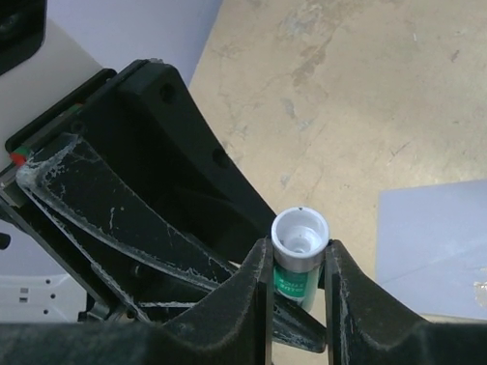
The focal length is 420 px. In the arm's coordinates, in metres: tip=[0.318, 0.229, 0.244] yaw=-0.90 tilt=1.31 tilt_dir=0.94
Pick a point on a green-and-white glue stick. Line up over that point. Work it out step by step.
Green-and-white glue stick: pixel (299, 226)
Going straight down, the gripper lands at: (300, 276)
Error right in the picture ≈ 0.005 m
Error up in the picture ≈ 0.016 m
Picture right, in the arm's axes = (cos(yaw), sin(yaw)) = (cos(-0.90), sin(-0.90)) = (0.622, -0.783)
Picture up, in the arm's axes = (-sin(yaw), cos(yaw)) = (0.783, 0.622)
Move = error right × picture right + error up × picture up = 0.005 × (0.622, -0.783) + 0.016 × (0.783, 0.622) = (0.016, 0.006) m
Target = tip + move = (0.318, 0.229) + (0.016, 0.006) = (0.334, 0.235) m
Length of the move = √(0.016² + 0.006²) = 0.017 m
Already lined up (within 0.02 m)? 0.017 < 0.02, so yes
